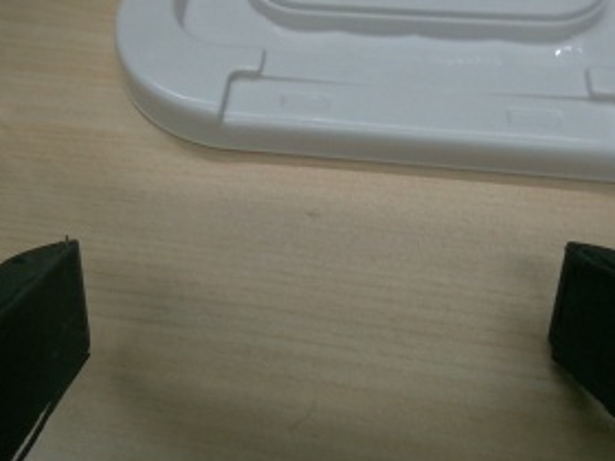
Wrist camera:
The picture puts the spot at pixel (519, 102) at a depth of eleven centimetres.
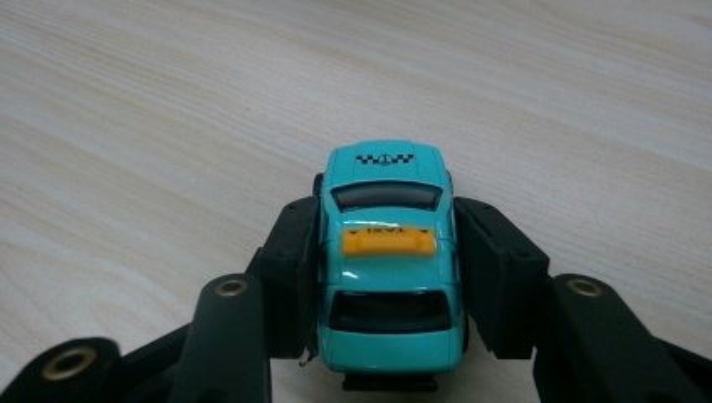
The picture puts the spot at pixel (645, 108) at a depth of thirteen centimetres.
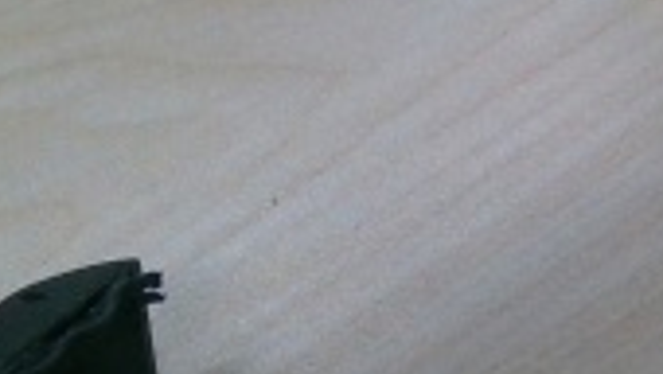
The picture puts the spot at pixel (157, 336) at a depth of eleven centimetres.
